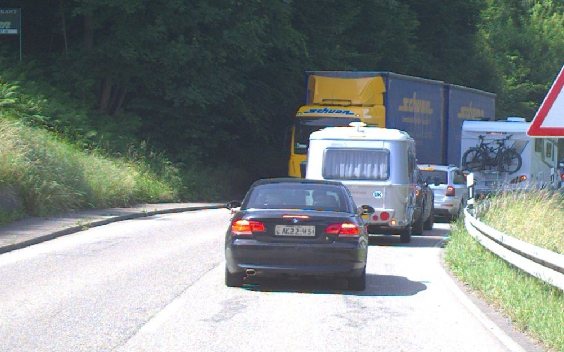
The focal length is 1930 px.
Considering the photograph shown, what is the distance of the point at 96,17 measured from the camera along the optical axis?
218 ft

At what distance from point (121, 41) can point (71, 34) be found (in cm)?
781

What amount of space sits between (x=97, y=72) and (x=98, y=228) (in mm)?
18257

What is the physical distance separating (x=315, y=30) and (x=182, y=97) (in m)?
9.46

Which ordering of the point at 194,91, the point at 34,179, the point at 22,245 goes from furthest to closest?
the point at 194,91, the point at 34,179, the point at 22,245

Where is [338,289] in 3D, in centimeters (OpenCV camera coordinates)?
(70, 141, 2403)

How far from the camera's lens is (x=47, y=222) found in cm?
3897

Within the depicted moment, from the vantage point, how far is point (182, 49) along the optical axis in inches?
2179

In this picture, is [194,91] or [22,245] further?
[194,91]

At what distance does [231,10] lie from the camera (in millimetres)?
54921

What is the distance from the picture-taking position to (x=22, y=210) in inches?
1492

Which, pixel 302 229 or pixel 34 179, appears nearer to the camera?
pixel 302 229

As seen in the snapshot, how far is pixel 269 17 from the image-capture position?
57446mm

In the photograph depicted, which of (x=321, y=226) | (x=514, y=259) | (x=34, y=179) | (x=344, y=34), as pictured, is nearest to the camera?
(x=321, y=226)

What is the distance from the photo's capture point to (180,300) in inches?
851

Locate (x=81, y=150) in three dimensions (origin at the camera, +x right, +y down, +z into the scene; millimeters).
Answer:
(-5138, -647, 49825)

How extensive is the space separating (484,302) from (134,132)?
112 ft

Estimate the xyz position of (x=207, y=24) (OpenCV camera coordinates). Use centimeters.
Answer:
(-212, -427, 5486)

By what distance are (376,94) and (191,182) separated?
6.63 meters

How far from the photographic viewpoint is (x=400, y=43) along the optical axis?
238 feet

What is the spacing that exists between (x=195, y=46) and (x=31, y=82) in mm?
4703

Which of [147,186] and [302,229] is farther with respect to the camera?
[147,186]

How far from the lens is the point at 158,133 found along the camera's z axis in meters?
57.3
